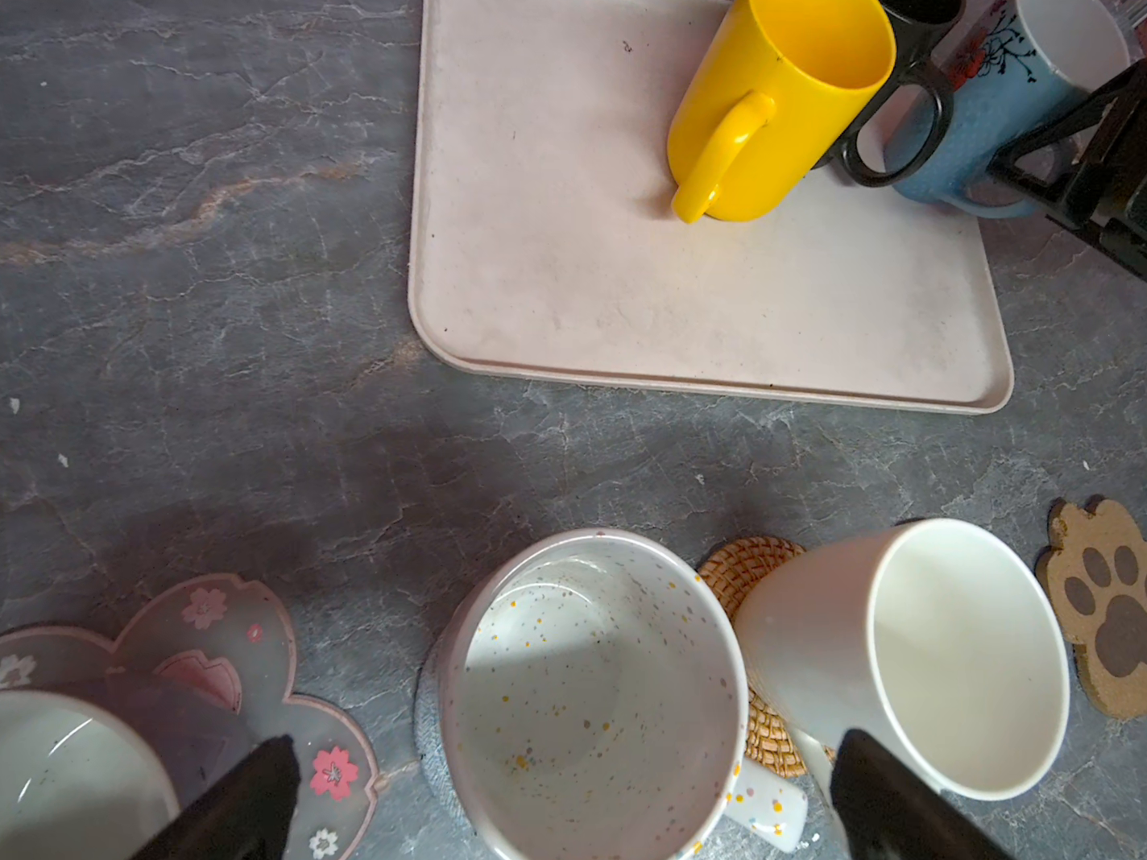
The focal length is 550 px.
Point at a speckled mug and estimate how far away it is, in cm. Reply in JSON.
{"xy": [590, 661], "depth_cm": 23.7}
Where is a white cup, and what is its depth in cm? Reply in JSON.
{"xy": [896, 634], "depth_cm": 24.5}
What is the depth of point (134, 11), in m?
0.278
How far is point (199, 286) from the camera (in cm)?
25.1
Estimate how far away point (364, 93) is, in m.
0.300
